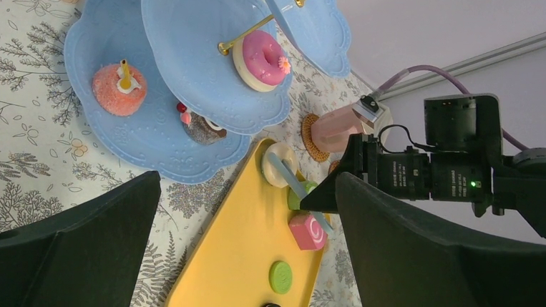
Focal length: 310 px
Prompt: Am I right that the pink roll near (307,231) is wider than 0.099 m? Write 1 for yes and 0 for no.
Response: 0

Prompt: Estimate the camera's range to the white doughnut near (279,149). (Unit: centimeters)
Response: 48.4 cm, roughly.

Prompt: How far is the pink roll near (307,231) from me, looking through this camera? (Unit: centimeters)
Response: The pink roll near (307,231) sits about 47.7 cm away.

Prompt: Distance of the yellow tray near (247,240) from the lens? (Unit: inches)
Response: Its depth is about 16.7 in.

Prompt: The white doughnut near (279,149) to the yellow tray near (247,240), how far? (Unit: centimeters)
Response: About 14.6 cm.

